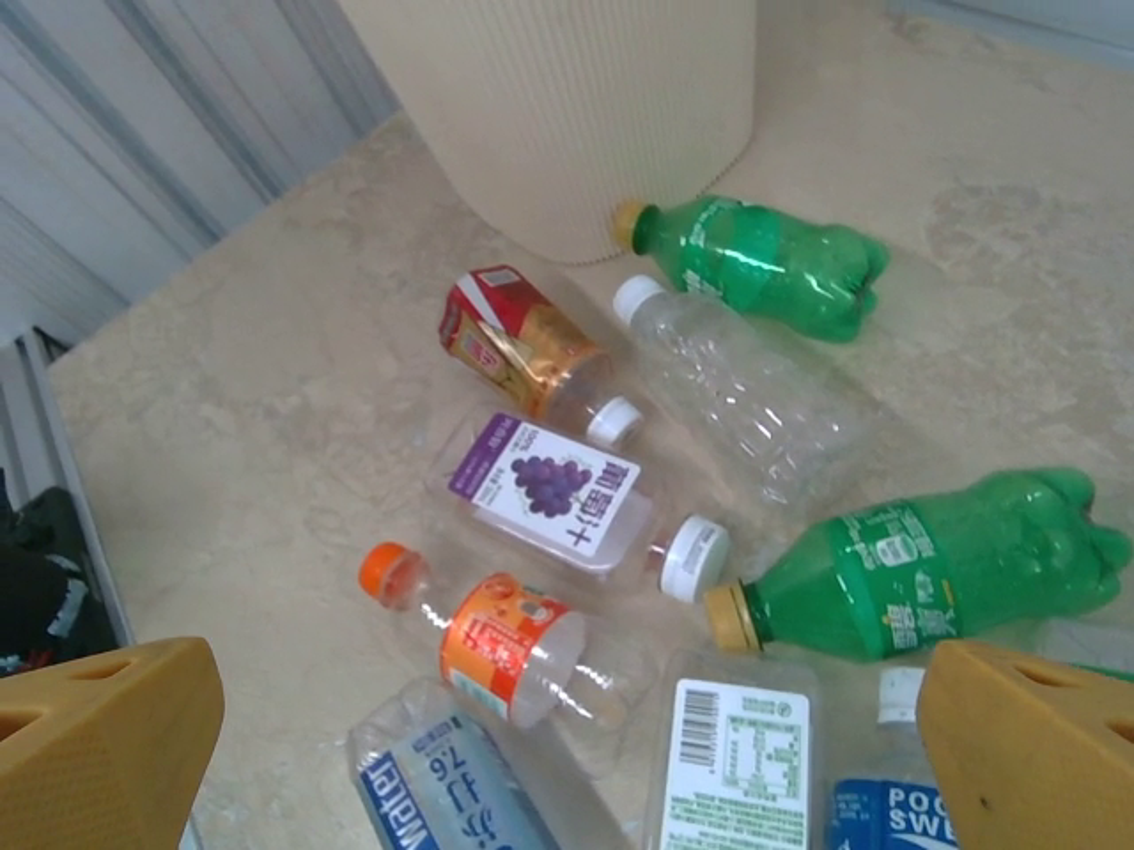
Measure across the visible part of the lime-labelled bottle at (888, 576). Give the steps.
True size ≈ 15.6 cm
Endpoints: (709, 617), (1106, 527)
Apparent size = sqrt((1106 - 709)^2 + (617 - 527)^2) = 407 px
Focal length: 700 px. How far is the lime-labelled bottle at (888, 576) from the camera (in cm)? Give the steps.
Depth = focal length * true size / apparent size = 700 * 15.6 / 407 = 26.8 cm
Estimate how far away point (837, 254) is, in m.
0.368
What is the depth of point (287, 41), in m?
0.632
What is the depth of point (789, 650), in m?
0.307
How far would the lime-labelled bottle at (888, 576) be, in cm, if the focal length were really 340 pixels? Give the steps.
Depth = focal length * true size / apparent size = 340 * 15.6 / 407 = 13.0 cm
